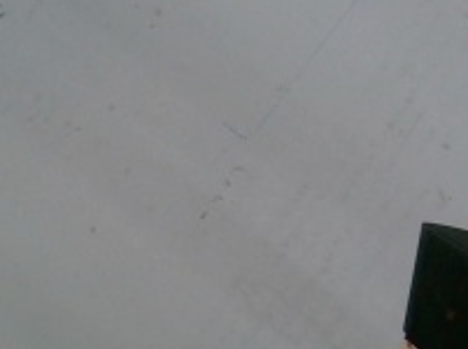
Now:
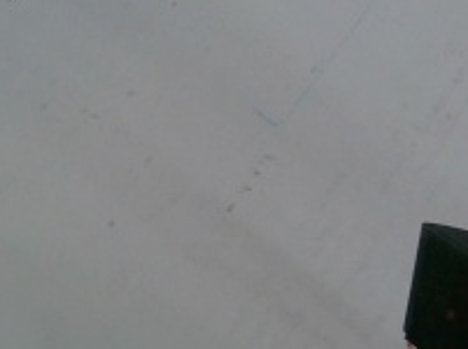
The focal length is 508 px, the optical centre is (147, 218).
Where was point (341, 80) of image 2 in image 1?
[305, 98]
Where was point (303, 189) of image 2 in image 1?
[271, 198]
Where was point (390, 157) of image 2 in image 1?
[349, 169]
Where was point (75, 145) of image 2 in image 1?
[59, 156]
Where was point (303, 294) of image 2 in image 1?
[270, 295]
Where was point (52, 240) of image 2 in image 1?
[37, 245]
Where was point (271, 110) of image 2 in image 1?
[241, 125]
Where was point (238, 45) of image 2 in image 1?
[211, 64]
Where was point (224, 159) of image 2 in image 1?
[198, 170]
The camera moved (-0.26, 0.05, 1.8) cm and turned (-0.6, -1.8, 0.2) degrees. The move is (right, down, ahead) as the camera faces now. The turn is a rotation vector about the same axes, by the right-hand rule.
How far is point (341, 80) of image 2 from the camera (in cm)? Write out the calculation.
In image 1: (305, 98)
Lens distortion: small
Corrected for the turn = (305, 98) rotated by (0.6, 1.8, -0.2) degrees = (323, 91)
Shift in x = 323 - 341 = -18 px
Pixels from centre = 323 - 147 = 176 px
Depth = (focal length * move right - pixels from centre * move ahead) / shift = (508 * (-0.26) - 176 * 1.8) / (-18) = (-132.08 - 316.8) / (-18) = -448.88 / (-18) = 24.9 cm
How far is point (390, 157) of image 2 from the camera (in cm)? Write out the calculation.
In image 1: (349, 169)
Lens distortion: small
Corrected for the turn = (349, 169) rotated by (0.6, 1.8, -0.2) degrees = (368, 162)
Shift in x = 368 - 390 = -22 px
Pixels from centre = 368 - 147 = 221 px
Depth = (focal length * move right - pixels from centre * move ahead) / shift = (508 * (-0.26) - 221 * 1.8) / (-22) = (-132.08 - 397.8) / (-22) = -529.88 / (-22) = 24.1 cm
